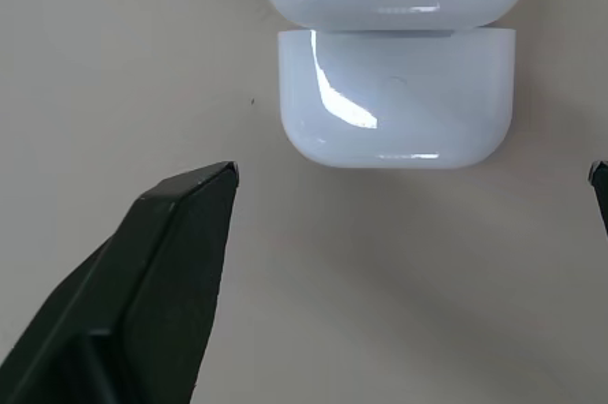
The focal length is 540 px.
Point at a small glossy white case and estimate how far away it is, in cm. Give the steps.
Pixel: (392, 79)
Edge pixels: (279, 40), (514, 40)
Size in pixels = 514 - 279 = 235 px
Real size ≈ 4.9 cm
Depth = focal length * real size / size in pixels = 540 * 4.9 / 235 = 11.3 cm
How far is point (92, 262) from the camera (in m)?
0.068
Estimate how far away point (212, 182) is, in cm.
8.6
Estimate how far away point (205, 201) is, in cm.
8.3
